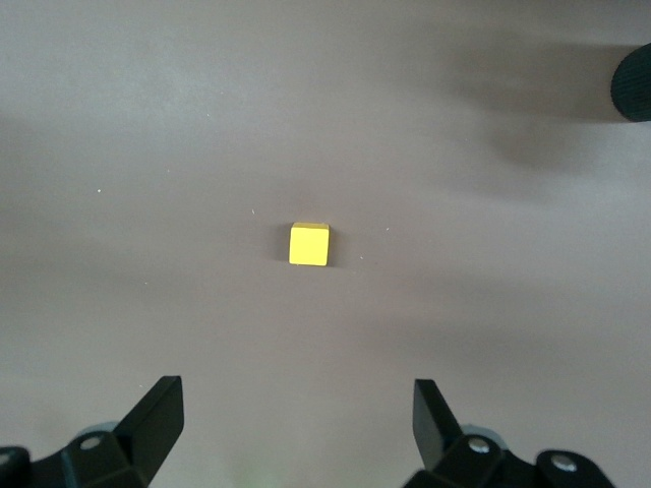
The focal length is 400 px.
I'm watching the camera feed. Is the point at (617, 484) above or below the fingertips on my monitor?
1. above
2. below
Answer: 2
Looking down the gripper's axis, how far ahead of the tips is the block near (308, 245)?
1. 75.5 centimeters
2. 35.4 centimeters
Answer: 2
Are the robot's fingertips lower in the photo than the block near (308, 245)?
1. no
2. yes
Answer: 2
